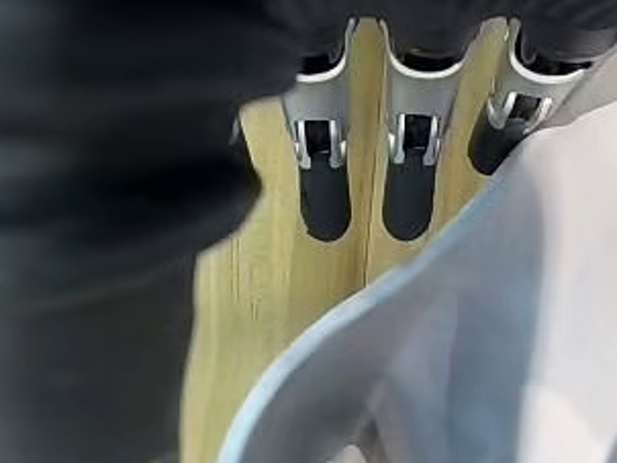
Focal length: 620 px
[request] From this vantage point, how far off is the point at (x=438, y=96)?
[reply] Depth: 4.2in.
[request] What is the true 3D distance from the point at (x=141, y=443) to the point at (x=438, y=96)?
[reply] About 2.9in apart.
[request] Depth of the point at (x=540, y=117) from the viewer?
[reply] That's 4.8in.
[request] How much more distant than the point at (x=176, y=90) is the point at (x=554, y=437)?
[reply] Depth difference is 3.7in.
[request] What's the camera's distance to the point at (x=338, y=33)?
[reply] That's 3.3in.
[request] What is the distance between the camera and the point at (x=141, y=443)?
[reply] Looks like 2.4in.
[request] Tell me the distance between the camera and the point at (x=111, y=380).
[reply] About 2.2in.
